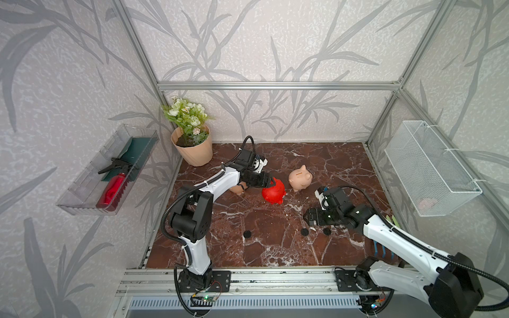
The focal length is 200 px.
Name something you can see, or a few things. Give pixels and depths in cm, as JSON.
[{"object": "red piggy bank", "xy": [274, 194], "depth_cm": 90.3}, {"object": "terracotta pot with flowers", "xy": [193, 138], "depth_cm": 100.9}, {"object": "pale pink piggy bank", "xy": [299, 179], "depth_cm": 95.8}, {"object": "green cloth in tray", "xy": [136, 152], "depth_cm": 76.1}]
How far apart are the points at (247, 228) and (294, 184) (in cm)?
30.4
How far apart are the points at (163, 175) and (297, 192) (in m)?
0.723
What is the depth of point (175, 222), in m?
0.504
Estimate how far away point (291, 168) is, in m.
1.103
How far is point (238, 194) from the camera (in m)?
0.986
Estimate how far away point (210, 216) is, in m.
0.531
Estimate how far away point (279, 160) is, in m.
1.145
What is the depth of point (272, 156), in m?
1.163
